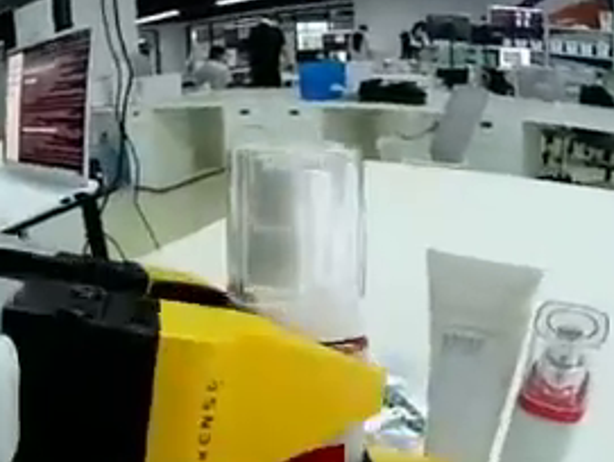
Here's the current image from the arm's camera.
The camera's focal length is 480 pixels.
In this image, the depth of pixel column 352, row 408 is roughly 8.4 cm.
The camera sees pixel column 125, row 281 at a depth of 11.4 cm.
The distance between the camera and pixel column 157, row 392 comes out to 5.9 cm.
distance from pixel column 352, row 408 to pixel column 270, row 5 is roughly 620.0 cm
Pixel column 270, row 5 has a depth from the camera of 555.8 cm.
The camera sees pixel column 442, row 329 at a depth of 24.8 cm.
